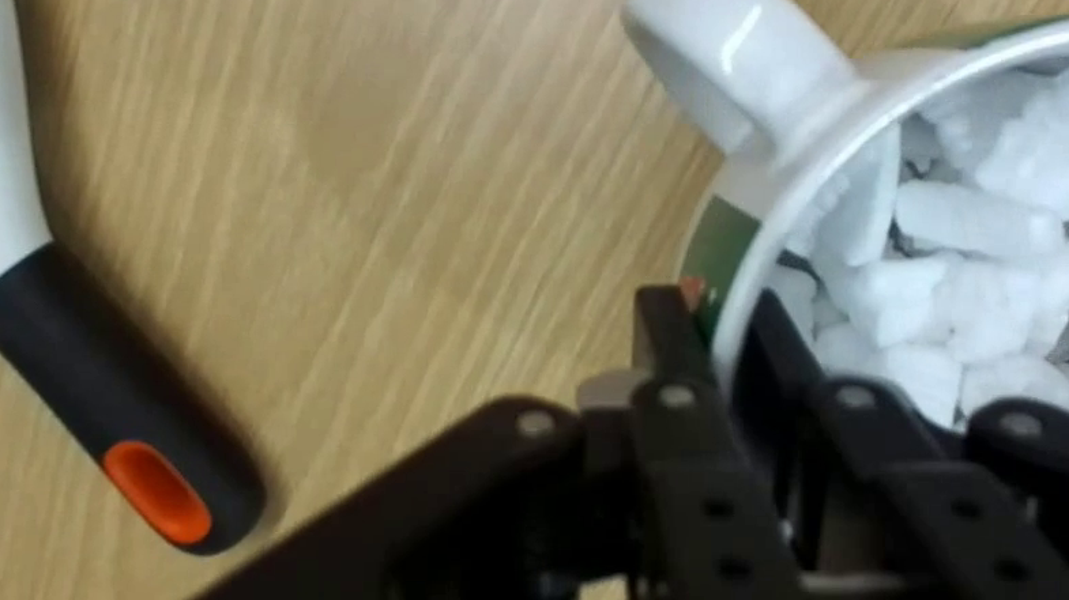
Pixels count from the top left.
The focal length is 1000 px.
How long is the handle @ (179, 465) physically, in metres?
0.100 metres or so.
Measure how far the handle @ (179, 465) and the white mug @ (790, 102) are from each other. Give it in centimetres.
That's roughly 21.1 centimetres.
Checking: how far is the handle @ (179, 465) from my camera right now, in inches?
That's 11.2 inches.
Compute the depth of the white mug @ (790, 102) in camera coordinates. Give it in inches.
It's 5.8 inches away.
